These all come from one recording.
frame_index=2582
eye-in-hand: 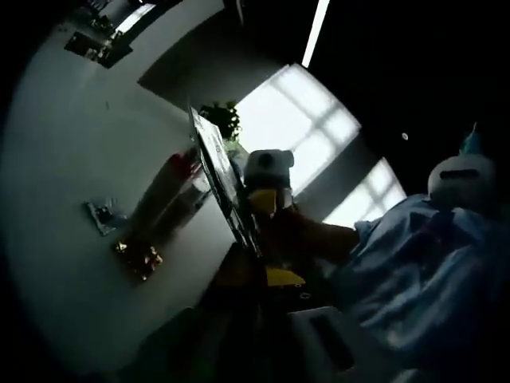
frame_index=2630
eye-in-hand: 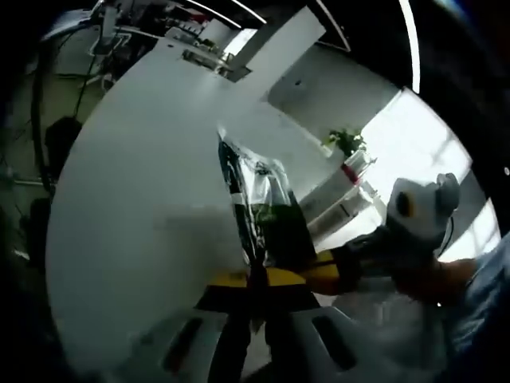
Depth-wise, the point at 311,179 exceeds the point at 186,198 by 0.34 m.
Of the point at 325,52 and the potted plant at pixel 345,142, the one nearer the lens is the potted plant at pixel 345,142.
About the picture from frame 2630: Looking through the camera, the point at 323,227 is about 0.26 m away.
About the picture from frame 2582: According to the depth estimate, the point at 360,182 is 2.48 m from the camera.
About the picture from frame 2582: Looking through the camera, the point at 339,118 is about 2.40 m away.
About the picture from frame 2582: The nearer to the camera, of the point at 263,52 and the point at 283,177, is the point at 283,177.
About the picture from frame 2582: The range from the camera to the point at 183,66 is 2.25 m.
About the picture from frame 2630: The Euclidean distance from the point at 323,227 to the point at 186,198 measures 0.21 m.
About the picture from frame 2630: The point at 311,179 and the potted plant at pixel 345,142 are 0.86 m apart.
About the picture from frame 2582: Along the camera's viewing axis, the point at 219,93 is 2.40 m out.
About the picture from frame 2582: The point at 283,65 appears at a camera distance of 2.32 m.
